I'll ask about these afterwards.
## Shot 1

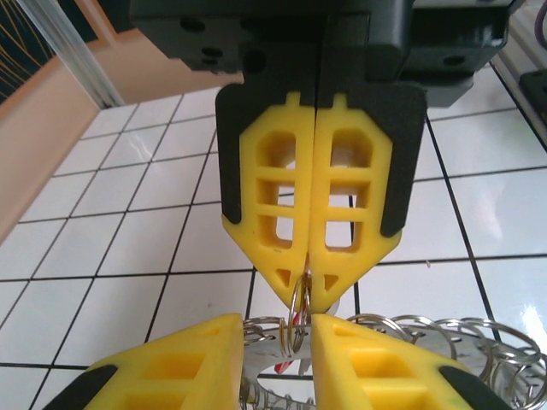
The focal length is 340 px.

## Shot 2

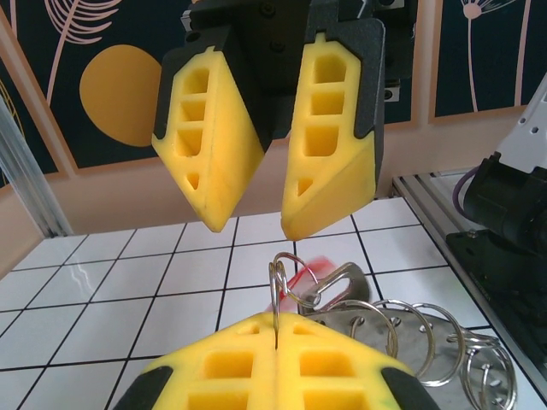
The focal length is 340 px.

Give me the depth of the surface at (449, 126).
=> 623 millimeters
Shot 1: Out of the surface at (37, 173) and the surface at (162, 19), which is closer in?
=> the surface at (162, 19)
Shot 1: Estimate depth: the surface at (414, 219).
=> 332 millimeters
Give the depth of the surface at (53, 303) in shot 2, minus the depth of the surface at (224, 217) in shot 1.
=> 389 millimeters
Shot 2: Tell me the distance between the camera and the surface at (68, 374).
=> 378 millimeters
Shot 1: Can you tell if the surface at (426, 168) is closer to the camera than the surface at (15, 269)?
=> yes
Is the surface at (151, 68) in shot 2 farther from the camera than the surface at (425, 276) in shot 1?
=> yes
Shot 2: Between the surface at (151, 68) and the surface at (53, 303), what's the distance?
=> 412 millimeters
